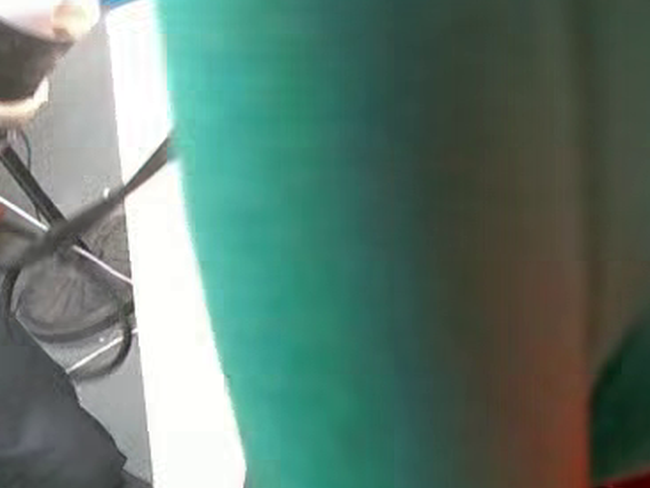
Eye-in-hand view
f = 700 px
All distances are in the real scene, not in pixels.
The vector from point x=36, y=462 to point x=331, y=354 has a length of 89 cm.
Point x=345, y=149 has a depth from the camera of 5 cm.
The camera sees point x=554, y=313 at a depth of 6 cm.
Along the camera's viewing axis, point x=315, y=188 is 5 cm out.
